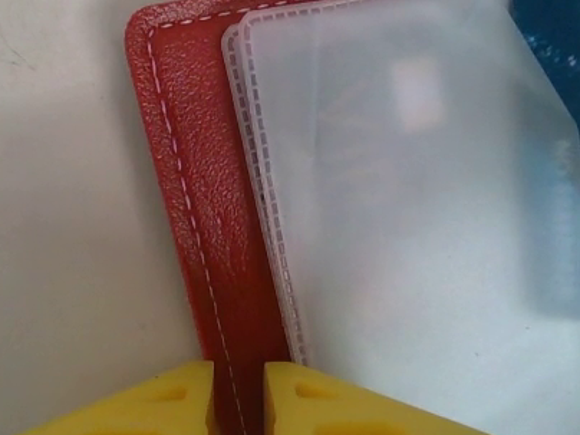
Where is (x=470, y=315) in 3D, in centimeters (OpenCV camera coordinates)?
(3.1, 1.7, 10.1)

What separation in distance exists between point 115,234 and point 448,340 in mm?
59

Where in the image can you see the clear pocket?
(407,195)

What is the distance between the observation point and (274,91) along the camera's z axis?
8.6 cm

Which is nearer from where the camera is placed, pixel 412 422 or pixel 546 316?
pixel 412 422

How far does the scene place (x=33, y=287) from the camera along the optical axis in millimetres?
85

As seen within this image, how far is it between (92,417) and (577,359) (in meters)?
0.09

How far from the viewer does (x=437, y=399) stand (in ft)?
0.33

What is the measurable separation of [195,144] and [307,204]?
0.02 metres

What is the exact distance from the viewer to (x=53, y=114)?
0.08 metres

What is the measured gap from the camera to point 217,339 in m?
0.09

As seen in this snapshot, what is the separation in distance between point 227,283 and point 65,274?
0.084ft

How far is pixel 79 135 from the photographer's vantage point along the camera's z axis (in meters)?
0.08

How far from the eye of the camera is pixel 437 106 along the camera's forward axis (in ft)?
0.31

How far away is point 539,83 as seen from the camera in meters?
0.10

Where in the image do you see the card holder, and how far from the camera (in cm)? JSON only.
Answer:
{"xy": [204, 208], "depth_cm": 8.7}

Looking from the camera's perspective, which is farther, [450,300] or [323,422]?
[450,300]

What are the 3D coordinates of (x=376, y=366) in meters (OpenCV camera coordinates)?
(0.014, 0.025, 0.098)
